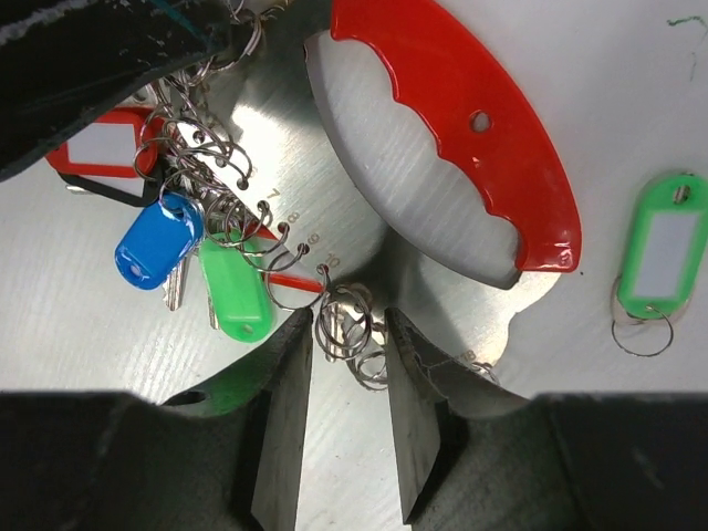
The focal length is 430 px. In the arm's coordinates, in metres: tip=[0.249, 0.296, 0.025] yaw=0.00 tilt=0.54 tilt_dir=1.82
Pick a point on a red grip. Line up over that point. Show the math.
Red grip: at (446, 76)
Spot straight below the gripper: (352, 302)
Error right in the picture ≈ 0.027 m
Error up in the picture ≈ 0.076 m
Picture right, in the arm's axes = (cos(yaw), sin(yaw)) = (cos(0.00), sin(0.00)) = (1.000, 0.000)
Picture up, in the arm's axes = (-sin(yaw), cos(yaw)) = (0.000, 1.000)
Move = error right · picture right + error up · picture up = 0.027 · (1.000, 0.000) + 0.076 · (0.000, 1.000) = (0.027, 0.076) m
New position = tip + move = (0.249, 0.296) + (0.027, 0.076) = (0.276, 0.372) m
Length of the move = √(0.027² + 0.076²) = 0.081 m
Lined up before the move (within 0.02 m)? 0.081 ≥ 0.02, so no
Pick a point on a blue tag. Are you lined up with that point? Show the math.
Blue tag: at (163, 235)
Spot straight below the gripper: (352, 302)
Error right in the picture ≈ -0.068 m
Error up in the picture ≈ 0.025 m
Picture right, in the arm's axes = (cos(yaw), sin(yaw)) = (cos(0.00), sin(0.00)) = (1.000, 0.000)
Picture up, in the arm's axes = (-sin(yaw), cos(yaw)) = (0.000, 1.000)
Move = error right · picture right + error up · picture up = -0.068 · (1.000, 0.000) + 0.025 · (0.000, 1.000) = (-0.068, 0.025) m
New position = tip + move = (0.249, 0.296) + (-0.068, 0.025) = (0.181, 0.321) m
Length of the move = √((-0.068)² + 0.025²) = 0.072 m
Lined up (within 0.02 m)? 0.072 ≥ 0.02, so no
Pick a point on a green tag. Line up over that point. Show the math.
Green tag: at (669, 229)
Spot straight below the gripper: (352, 302)
Error right in the picture ≈ 0.100 m
Error up in the picture ≈ 0.033 m
Picture right, in the arm's axes = (cos(yaw), sin(yaw)) = (cos(0.00), sin(0.00)) = (1.000, 0.000)
Picture up, in the arm's axes = (-sin(yaw), cos(yaw)) = (0.000, 1.000)
Move = error right · picture right + error up · picture up = 0.100 · (1.000, 0.000) + 0.033 · (0.000, 1.000) = (0.100, 0.033) m
New position = tip + move = (0.249, 0.296) + (0.100, 0.033) = (0.349, 0.329) m
Length of the move = √(0.100² + 0.033²) = 0.105 m
Lined up before the move (within 0.02 m)? 0.105 ≥ 0.02, so no
